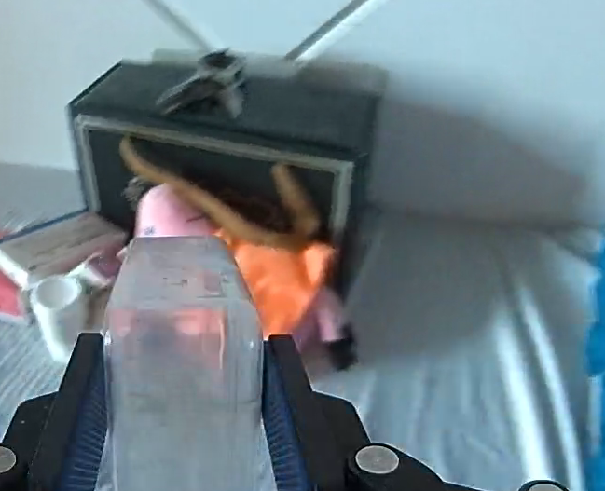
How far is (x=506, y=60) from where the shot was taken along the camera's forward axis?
0.528 m

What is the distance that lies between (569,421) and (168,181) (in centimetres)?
42.6

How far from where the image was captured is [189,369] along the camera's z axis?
10.8 cm

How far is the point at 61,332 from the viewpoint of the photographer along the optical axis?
1.489 ft

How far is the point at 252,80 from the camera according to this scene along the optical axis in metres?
0.542

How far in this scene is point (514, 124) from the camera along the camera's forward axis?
1.895 ft

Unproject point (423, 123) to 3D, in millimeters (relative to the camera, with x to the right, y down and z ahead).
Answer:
(127, -122, 576)

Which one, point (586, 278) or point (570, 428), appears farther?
point (586, 278)

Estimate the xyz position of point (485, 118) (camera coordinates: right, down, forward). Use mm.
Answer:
(195, -127, 573)

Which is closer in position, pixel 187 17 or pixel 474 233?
pixel 187 17

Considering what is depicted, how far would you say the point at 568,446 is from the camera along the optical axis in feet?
1.480

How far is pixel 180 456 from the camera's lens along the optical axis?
0.112 m

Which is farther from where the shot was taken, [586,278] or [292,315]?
[586,278]

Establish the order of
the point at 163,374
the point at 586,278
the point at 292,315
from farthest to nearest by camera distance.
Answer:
the point at 586,278 → the point at 292,315 → the point at 163,374

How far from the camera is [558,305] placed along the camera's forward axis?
0.575 m

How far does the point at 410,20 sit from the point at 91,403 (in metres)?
0.491

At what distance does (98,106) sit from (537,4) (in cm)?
43.2

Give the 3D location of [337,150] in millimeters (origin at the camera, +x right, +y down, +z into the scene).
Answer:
(30, -76, 463)

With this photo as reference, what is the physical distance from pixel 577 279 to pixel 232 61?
44.1cm

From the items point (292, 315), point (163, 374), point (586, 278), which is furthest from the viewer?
point (586, 278)

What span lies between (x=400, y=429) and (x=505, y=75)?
35.0 cm

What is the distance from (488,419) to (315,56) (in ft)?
1.206

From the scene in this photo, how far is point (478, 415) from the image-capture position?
18.97 inches
